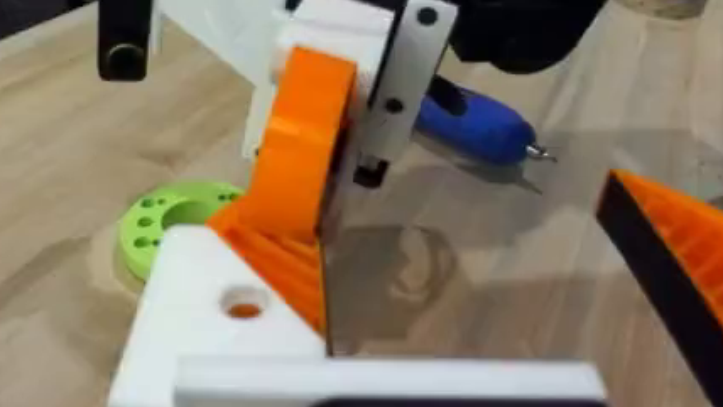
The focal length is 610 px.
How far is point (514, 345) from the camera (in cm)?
34.4
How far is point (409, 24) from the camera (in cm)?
21.5
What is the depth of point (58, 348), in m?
0.334
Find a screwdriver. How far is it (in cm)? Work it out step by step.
Pixel: (485, 132)
Edges: (474, 158), (502, 104)
Apparent size = sqrt((502 - 474)^2 + (158 - 104)^2) = 61 px
Actual size: about 4.7 cm
Depth = focal length * actual size / apparent size = 610 * 4.7 / 61 = 47.0 cm
